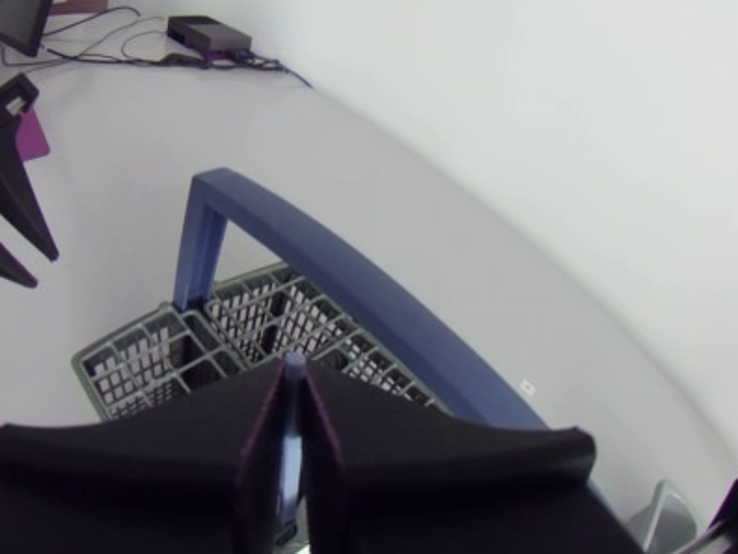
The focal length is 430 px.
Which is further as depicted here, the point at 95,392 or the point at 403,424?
the point at 95,392

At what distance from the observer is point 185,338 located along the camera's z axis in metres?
0.20

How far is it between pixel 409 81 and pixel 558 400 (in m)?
0.57

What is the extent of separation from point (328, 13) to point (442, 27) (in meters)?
0.27

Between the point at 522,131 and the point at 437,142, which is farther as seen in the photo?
the point at 437,142

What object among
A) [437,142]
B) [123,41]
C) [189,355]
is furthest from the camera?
[123,41]

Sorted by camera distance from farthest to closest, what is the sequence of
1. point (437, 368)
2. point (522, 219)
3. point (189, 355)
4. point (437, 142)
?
1. point (437, 142)
2. point (522, 219)
3. point (189, 355)
4. point (437, 368)

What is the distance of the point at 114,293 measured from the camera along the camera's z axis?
12.99 inches

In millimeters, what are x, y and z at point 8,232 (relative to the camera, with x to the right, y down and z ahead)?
(-370, -43, 321)

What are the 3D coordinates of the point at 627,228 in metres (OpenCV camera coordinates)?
(0.390, -0.065, 0.548)

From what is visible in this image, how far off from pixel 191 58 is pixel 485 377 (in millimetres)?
910

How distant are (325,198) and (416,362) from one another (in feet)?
1.49

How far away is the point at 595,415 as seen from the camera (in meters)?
0.43

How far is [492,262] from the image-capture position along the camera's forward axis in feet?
1.88

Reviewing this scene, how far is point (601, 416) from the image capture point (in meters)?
0.43

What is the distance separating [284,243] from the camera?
0.441 feet

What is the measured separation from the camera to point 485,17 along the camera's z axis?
564mm

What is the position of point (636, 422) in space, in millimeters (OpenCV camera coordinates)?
(352, 186, 445)

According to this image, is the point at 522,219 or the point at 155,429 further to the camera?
the point at 522,219

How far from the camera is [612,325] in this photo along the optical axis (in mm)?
576

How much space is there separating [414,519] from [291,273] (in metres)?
0.22

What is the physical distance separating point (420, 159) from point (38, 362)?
65.9 cm

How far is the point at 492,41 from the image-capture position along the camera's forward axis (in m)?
0.58
